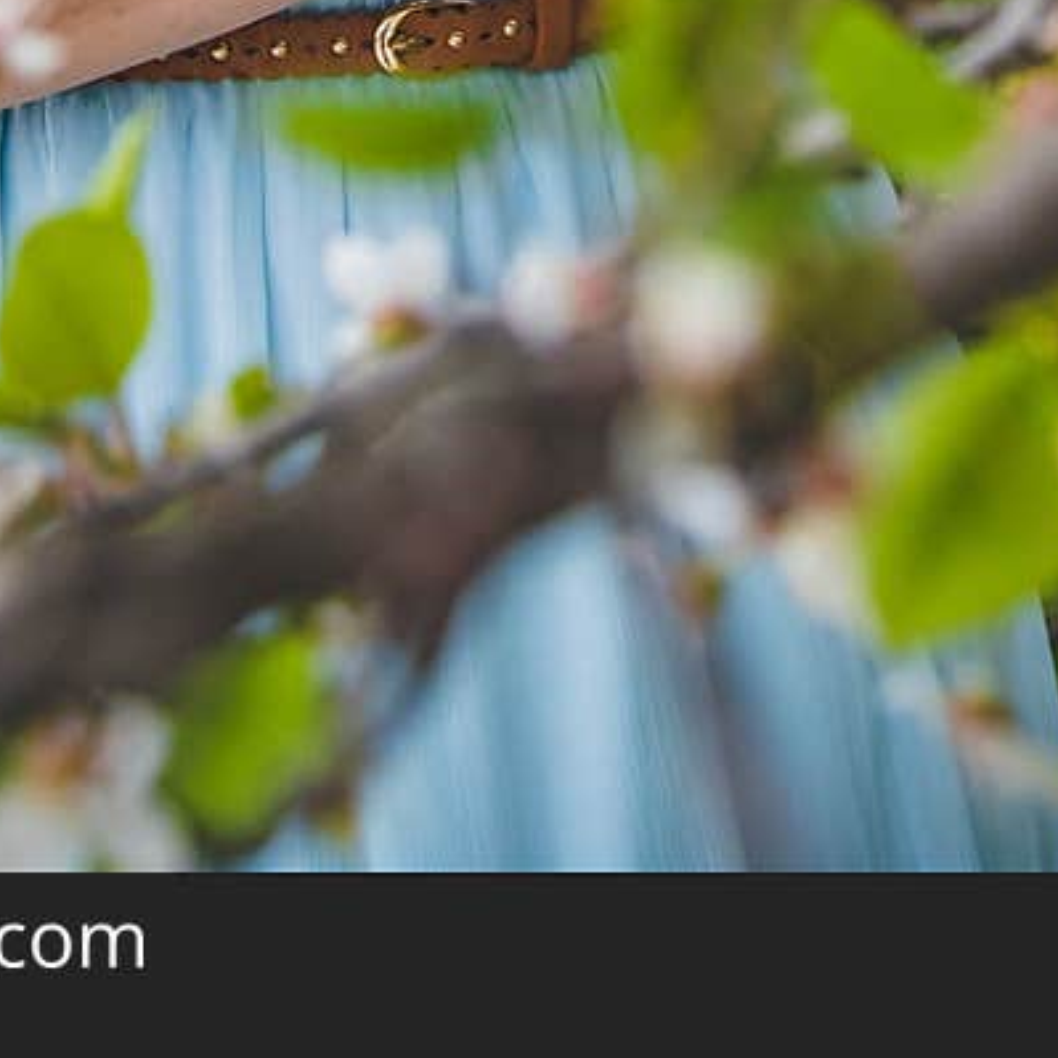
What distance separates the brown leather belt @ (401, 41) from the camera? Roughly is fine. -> 0.72 m
